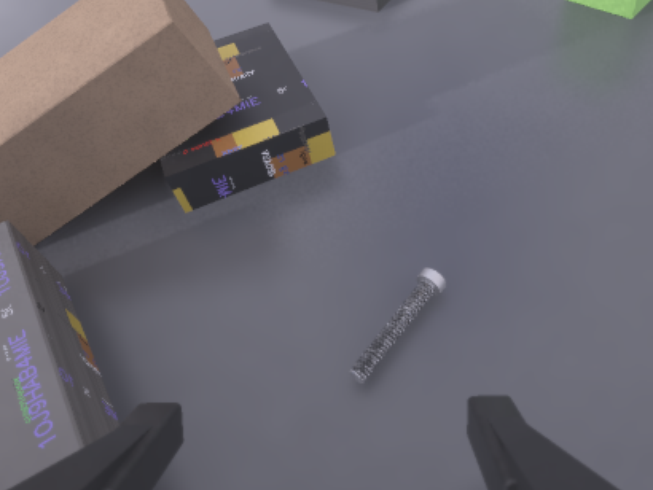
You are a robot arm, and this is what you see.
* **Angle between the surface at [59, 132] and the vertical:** 0 degrees
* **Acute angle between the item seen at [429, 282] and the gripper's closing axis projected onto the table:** 51 degrees
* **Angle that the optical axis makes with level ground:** 51 degrees
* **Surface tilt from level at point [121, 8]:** 18 degrees
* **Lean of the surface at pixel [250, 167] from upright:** 0 degrees
